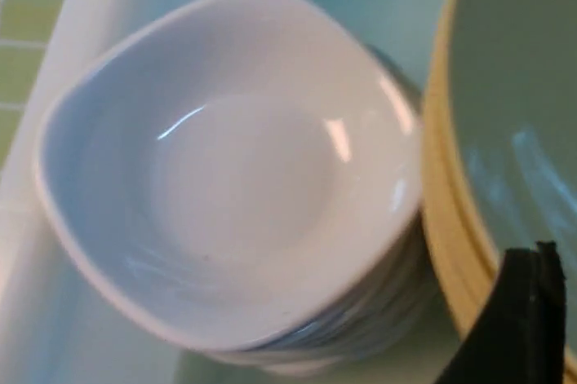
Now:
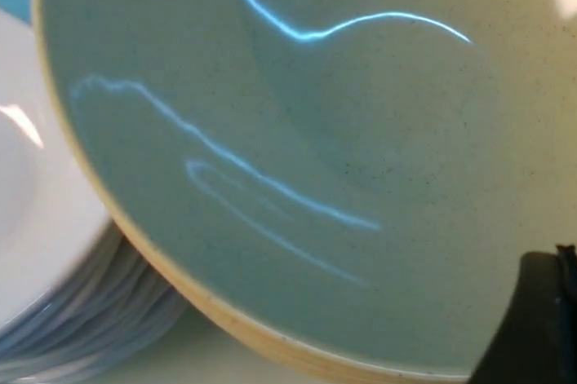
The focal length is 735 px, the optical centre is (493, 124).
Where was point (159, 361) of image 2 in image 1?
[379, 367]
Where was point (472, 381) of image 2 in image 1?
on the gripper
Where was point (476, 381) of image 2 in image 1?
on the gripper
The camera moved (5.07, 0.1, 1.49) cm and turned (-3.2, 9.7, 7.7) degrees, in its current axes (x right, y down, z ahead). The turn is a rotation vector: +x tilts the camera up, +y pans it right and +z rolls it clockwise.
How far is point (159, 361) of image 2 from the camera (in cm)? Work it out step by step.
Same point in image 1: (379, 367)
Lens distortion: small
Corrected for the turn = (379, 367) rotated by (3.2, -9.7, -7.7) degrees = (283, 352)
Parallax in x = 283 - 159 = 124 px
Pixels from centre = 283 - 493 = -210 px
Depth = (focal length * move right - pixels from centre * move ahead) / parallax = (735 * 5.07 - (-210) * 1.49) / 124 = (3726.45 - (-312.9)) / 124 = 4039.35 / 124 = 32.6 cm
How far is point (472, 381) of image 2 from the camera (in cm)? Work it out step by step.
Same point in image 1: it moves with the camera, so can't triangulate
Depth ≈ 8.4 cm
